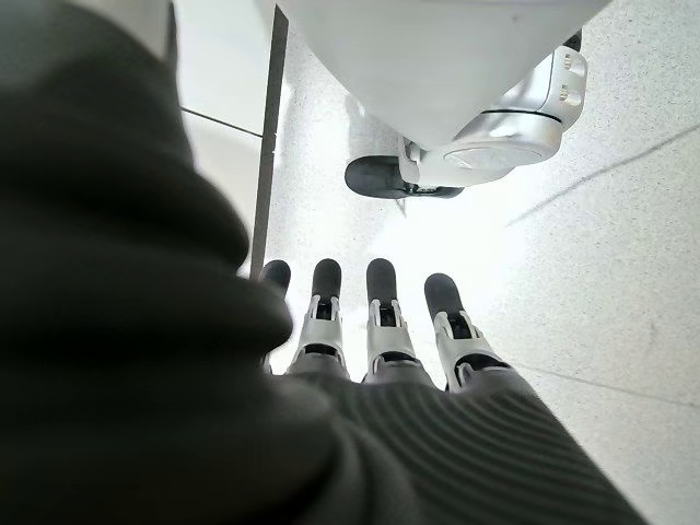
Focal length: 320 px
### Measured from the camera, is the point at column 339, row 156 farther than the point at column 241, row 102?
Yes.

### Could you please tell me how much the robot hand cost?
The photo can't tell me its price.

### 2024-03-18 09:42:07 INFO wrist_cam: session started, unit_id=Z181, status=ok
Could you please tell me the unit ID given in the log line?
The unit ID in the log line is Z181.

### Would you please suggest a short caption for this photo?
Robot hand above a pale floor

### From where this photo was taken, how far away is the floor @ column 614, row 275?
48.6 centimetres.

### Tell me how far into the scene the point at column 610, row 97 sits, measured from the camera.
44.5 centimetres.

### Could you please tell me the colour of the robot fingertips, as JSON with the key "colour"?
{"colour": "black"}

